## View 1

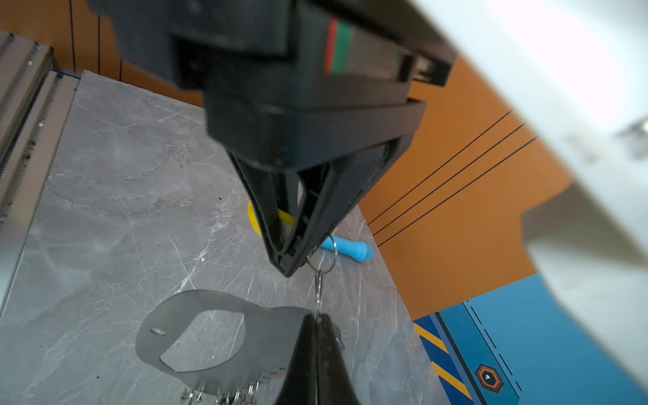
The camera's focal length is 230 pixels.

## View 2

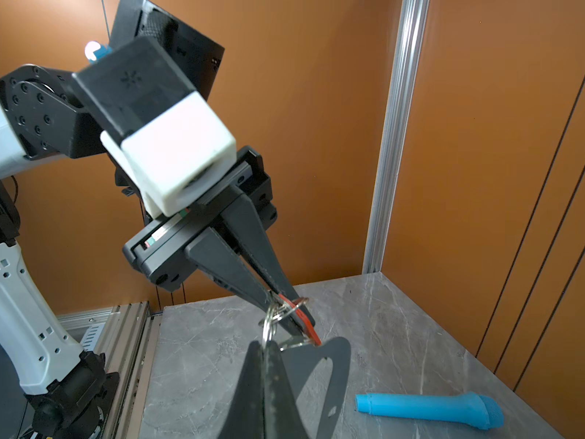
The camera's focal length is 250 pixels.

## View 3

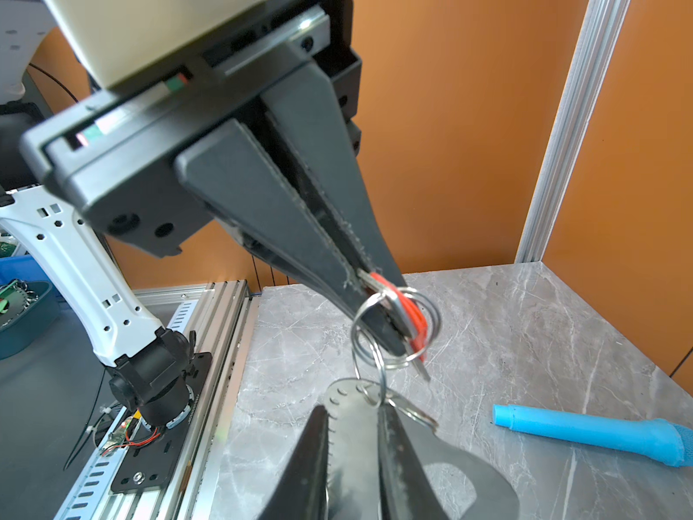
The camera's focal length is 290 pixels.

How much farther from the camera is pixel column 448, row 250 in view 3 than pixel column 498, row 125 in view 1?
8.9 inches
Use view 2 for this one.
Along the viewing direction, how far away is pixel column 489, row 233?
21.9 inches
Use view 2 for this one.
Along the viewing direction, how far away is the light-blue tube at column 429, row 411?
18.4 inches
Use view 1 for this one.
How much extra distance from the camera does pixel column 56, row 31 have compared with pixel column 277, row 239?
12.6 inches
